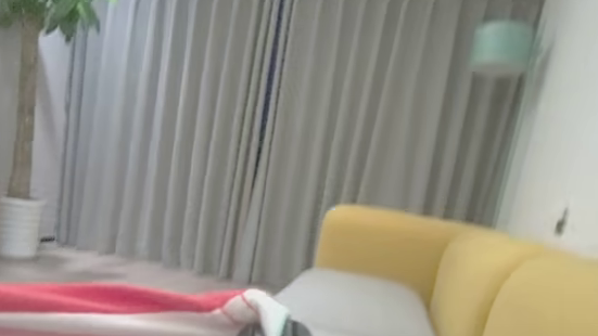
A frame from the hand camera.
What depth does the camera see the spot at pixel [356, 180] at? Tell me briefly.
Its depth is about 3.54 m.
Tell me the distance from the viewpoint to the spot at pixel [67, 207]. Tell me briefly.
3.82 m from the camera.
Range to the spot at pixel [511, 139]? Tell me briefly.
The depth is 3.41 m.
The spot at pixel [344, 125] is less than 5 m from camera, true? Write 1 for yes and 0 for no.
1
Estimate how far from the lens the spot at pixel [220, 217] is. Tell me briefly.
Somewhere near 3.66 m.
